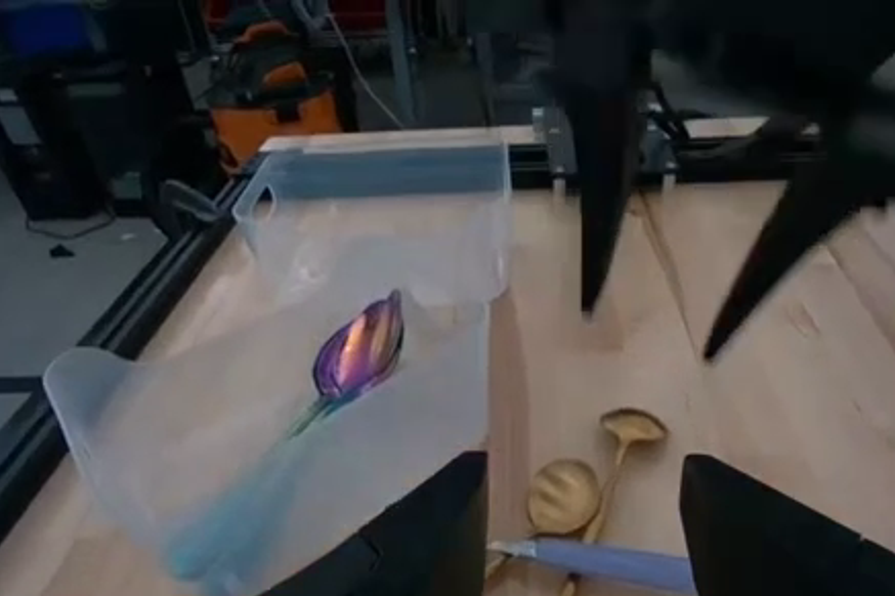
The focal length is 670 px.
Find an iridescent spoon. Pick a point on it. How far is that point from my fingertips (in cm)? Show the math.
Where the fingertips would meet: at (598, 491), depth: about 11.0 cm
Iridescent spoon: at (353, 353), depth: about 40.9 cm
Forward = object depth - fingertip depth = 40.9 - 11.0 = 29.9 cm
Right of the fingertips: about -12.3 cm
Down from the fingertips: about -3.3 cm
Total distance = sqrt(forward^2 + right^2 + down^2) = sqrt(29.9^2 + (-12.3)^2 + (-3.3)^2) = 32.5 cm
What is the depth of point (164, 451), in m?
0.39
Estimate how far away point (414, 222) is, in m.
0.61
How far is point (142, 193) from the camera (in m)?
2.67
